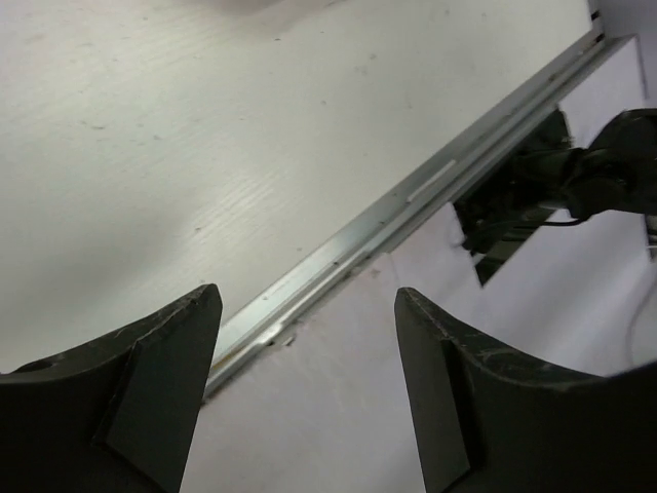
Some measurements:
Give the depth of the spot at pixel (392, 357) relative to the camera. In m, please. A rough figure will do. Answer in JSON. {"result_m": 0.39}
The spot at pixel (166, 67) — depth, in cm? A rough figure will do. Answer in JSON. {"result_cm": 26}
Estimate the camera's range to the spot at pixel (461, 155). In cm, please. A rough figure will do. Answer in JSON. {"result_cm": 42}
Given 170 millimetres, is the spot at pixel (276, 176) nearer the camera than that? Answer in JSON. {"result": false}
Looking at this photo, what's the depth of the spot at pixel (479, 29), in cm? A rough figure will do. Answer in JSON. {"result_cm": 40}
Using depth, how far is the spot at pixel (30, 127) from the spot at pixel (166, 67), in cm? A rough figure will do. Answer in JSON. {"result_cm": 9}
